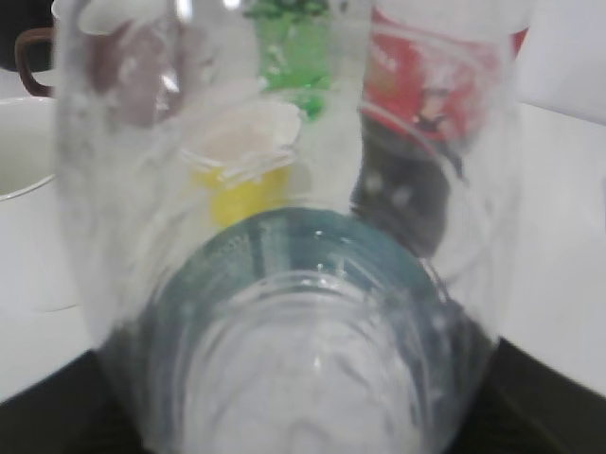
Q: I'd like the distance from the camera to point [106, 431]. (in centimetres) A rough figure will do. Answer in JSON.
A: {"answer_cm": 6}
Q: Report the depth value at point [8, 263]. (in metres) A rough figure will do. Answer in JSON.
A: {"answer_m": 0.23}
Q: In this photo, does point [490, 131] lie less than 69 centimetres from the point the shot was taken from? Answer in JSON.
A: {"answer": true}
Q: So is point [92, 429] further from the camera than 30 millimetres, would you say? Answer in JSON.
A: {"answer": true}
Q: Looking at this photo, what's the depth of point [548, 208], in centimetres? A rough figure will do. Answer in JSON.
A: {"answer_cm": 30}
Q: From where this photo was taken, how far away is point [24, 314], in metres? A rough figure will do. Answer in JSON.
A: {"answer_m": 0.25}
